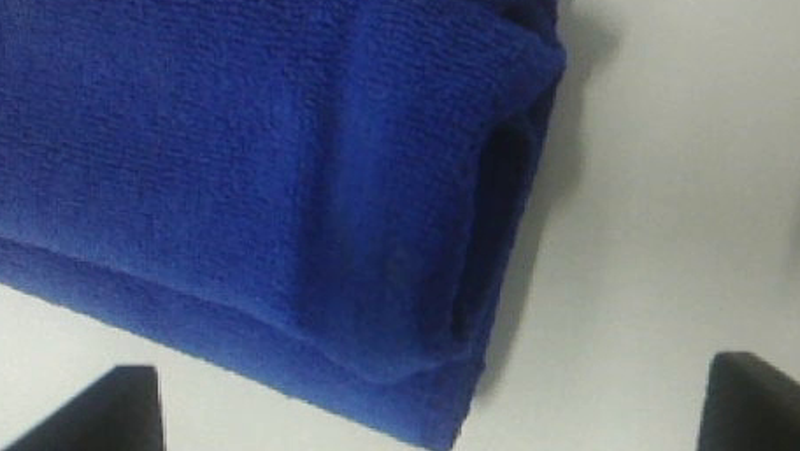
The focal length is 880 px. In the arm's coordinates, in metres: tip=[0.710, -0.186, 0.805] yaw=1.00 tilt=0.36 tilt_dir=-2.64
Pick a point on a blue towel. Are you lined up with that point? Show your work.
Blue towel: at (204, 90)
Spot straight below the gripper: (494, 323)
Gap right in the picture ≈ -0.049 m
Gap up in the picture ≈ 0.042 m
Picture right, in the arm's axes = (cos(yaw), sin(yaw)) = (cos(1.00), sin(1.00)) = (0.540, 0.841)
Picture up, in the arm's axes = (-sin(yaw), cos(yaw)) = (-0.841, 0.540)
Move = gap right * picture right + gap up * picture up = -0.049 * (0.540, 0.841) + 0.042 * (-0.841, 0.540) = (-0.062, -0.019) m
Target = tip + move = (0.710, -0.186) + (-0.062, -0.019) = (0.648, -0.205) m
Distance to move = sqrt((-0.062)^2 + (-0.019)^2) = 0.065 m
Lined up (within 0.02 m)? 0.065 >= 0.02, so no
